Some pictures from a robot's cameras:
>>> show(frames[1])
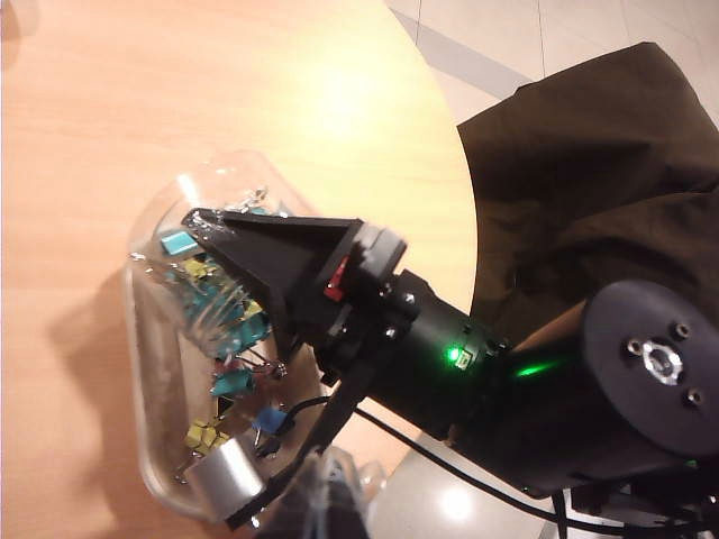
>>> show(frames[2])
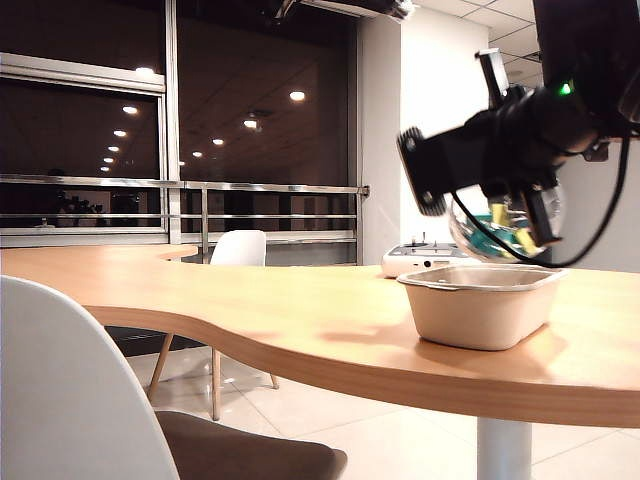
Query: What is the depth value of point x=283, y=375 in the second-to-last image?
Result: about 35.9 centimeters
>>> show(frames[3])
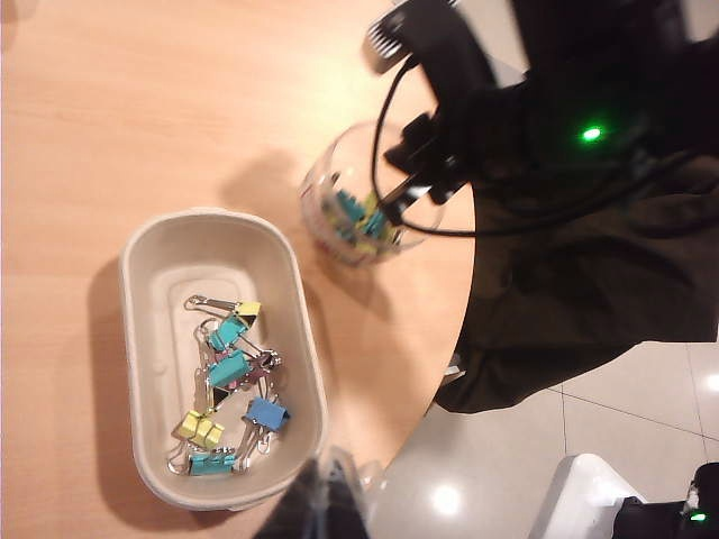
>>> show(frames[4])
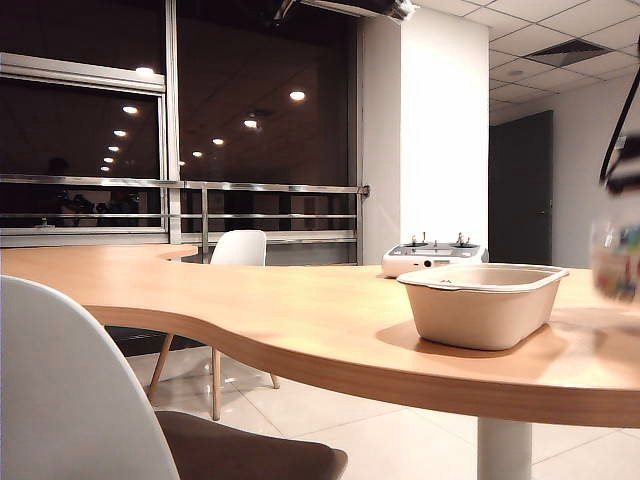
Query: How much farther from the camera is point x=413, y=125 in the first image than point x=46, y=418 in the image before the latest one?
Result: 25.0 centimeters
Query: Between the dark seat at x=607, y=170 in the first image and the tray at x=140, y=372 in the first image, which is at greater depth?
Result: the dark seat
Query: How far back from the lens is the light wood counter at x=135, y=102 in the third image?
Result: about 41.4 centimeters
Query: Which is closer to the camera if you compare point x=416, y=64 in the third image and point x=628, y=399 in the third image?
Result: point x=416, y=64 in the third image
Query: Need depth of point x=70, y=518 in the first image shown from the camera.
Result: about 29.5 centimeters
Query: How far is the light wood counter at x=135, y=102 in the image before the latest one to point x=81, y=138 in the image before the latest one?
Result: about 5.5 centimeters
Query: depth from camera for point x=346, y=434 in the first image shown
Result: about 38.5 centimeters
